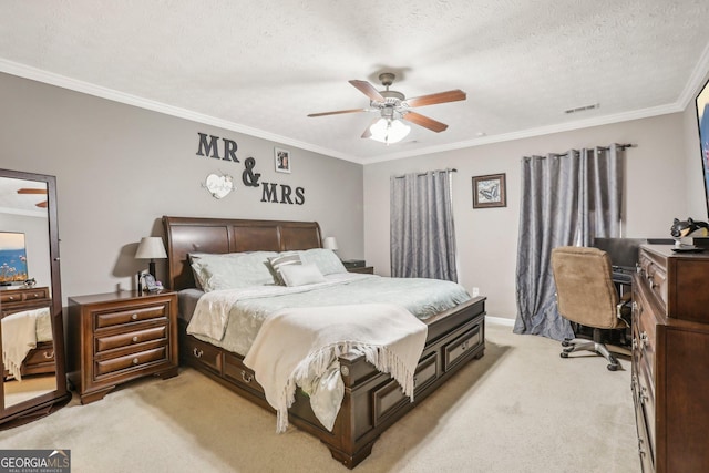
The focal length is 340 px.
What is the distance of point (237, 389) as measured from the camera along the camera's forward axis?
2.61m

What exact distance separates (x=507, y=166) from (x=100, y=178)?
4.60 meters

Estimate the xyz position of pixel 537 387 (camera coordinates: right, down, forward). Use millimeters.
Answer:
(1485, 1220, 2727)

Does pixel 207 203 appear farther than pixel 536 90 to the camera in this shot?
Yes

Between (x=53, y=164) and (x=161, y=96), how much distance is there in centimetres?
106

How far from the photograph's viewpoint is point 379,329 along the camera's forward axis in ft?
6.91

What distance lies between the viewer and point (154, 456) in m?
1.92

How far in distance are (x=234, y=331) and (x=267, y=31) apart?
6.87ft

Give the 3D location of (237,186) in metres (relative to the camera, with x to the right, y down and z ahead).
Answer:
(-1.43, -0.61, 4.11)

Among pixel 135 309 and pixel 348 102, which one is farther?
pixel 348 102

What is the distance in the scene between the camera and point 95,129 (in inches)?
118

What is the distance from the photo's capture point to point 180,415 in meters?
2.35

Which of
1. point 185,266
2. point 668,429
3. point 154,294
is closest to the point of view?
point 668,429

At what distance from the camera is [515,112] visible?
12.0 feet

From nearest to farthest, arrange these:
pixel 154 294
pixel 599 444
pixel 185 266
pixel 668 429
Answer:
pixel 668 429 → pixel 599 444 → pixel 154 294 → pixel 185 266

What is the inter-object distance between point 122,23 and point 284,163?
261 cm

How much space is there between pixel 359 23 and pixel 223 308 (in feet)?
7.36

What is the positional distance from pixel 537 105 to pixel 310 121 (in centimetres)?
244

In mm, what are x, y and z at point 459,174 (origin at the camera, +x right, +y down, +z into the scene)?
(1530, -907, 4922)

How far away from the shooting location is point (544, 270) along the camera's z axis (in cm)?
416

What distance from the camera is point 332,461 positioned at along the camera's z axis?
1873mm

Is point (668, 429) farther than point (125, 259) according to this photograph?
No

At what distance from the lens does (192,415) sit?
235 cm
